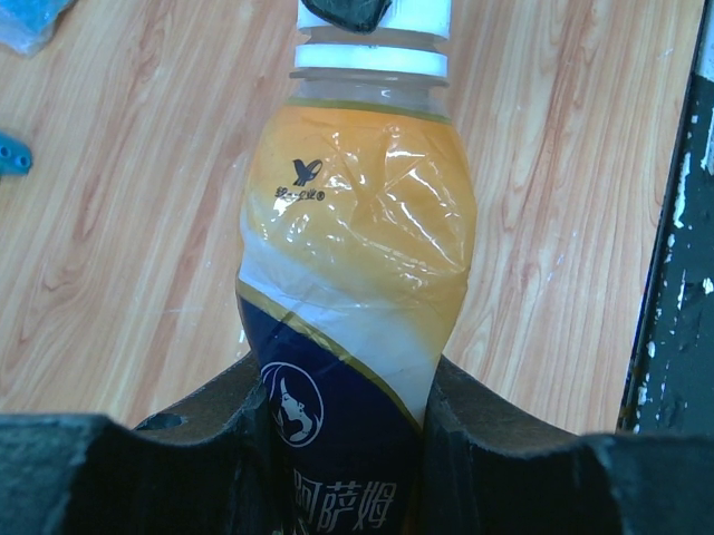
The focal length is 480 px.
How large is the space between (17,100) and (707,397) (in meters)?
0.517

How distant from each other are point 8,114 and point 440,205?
446 mm

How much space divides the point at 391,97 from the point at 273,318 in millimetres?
44

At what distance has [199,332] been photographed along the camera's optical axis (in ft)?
0.994

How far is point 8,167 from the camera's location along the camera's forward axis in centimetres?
36.0

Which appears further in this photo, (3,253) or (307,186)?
(3,253)

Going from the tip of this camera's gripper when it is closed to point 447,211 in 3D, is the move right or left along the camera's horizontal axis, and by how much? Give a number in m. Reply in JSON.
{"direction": "right", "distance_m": 0.018}

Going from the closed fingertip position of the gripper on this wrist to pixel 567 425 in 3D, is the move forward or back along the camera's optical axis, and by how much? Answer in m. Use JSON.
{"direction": "forward", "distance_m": 0.094}

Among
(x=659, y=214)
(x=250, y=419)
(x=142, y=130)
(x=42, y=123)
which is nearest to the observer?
(x=250, y=419)

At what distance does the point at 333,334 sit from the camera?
3.12 inches

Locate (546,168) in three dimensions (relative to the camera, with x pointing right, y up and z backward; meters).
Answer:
(0.108, 0.056, -0.275)

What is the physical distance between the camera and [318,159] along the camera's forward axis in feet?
0.266

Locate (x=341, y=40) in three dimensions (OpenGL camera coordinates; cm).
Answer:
(-0.3, 3.9, -8.4)

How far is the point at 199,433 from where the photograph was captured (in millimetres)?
66

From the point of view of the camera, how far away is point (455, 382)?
0.096 meters

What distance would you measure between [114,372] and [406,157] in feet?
0.974

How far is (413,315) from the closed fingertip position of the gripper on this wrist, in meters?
0.072

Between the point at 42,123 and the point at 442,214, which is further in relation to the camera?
the point at 42,123

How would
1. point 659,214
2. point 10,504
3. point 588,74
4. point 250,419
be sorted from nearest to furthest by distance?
1. point 10,504
2. point 250,419
3. point 659,214
4. point 588,74

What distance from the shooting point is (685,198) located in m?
0.255

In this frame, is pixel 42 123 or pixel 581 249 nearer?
pixel 581 249

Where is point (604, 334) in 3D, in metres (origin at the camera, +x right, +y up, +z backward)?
(0.128, -0.035, -0.249)

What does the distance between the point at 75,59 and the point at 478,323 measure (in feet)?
1.232

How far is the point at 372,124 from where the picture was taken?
0.270 ft

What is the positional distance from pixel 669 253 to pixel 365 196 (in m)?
0.236

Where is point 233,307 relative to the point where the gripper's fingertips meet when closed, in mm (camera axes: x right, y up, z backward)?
(-75, -6, -152)

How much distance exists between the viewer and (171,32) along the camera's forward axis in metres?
0.368
